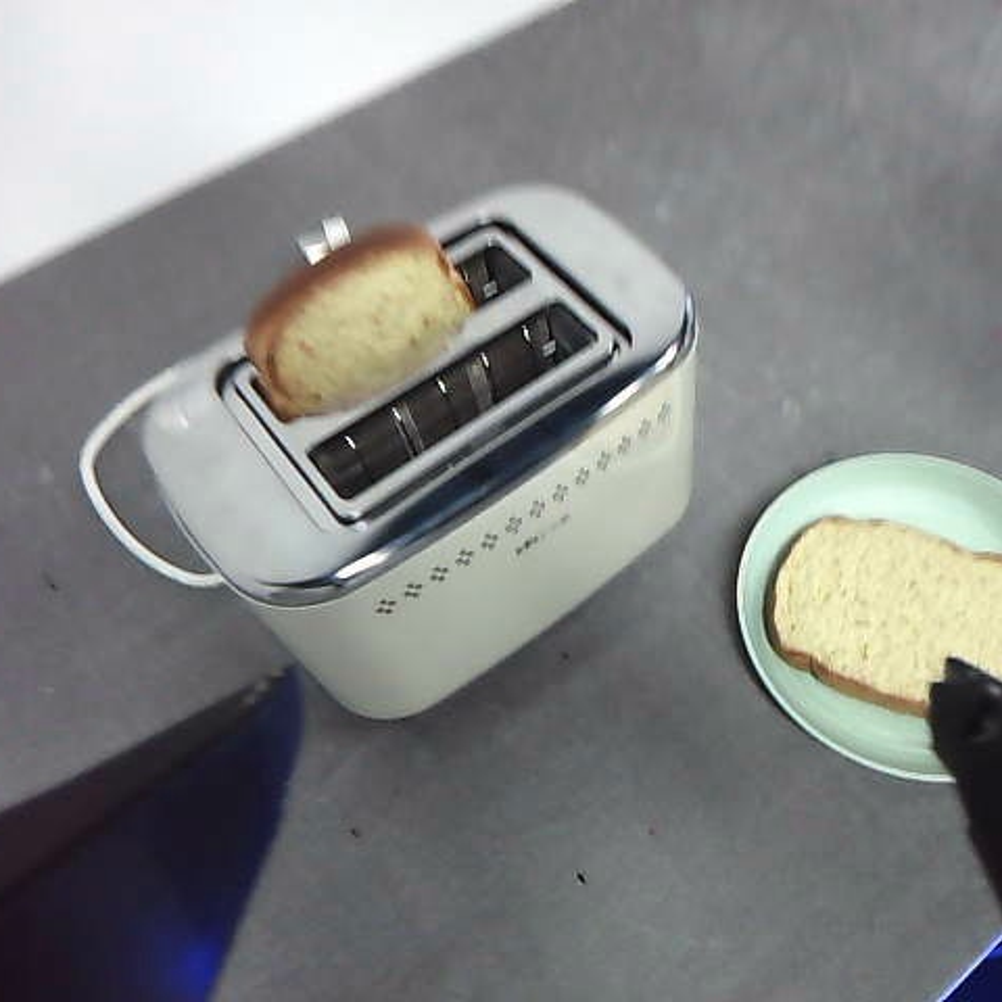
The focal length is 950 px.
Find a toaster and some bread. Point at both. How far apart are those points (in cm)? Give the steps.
Toaster: pixel (408, 533), depth ≈ 39.0 cm
Bread: pixel (877, 600), depth ≈ 53.7 cm
Gap in the image plane ≈ 23.7 cm
Depth gap = 53.7 - 39.0 = 14.7 cm
Total distance = √(gap in the image plane² + depth gap²) = √(23.7² + 14.7²) = 27.9 cm
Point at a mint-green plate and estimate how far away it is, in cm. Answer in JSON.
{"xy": [946, 499], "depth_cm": 58.5}
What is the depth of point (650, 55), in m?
0.83
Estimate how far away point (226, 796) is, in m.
0.11
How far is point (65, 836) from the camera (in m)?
0.09
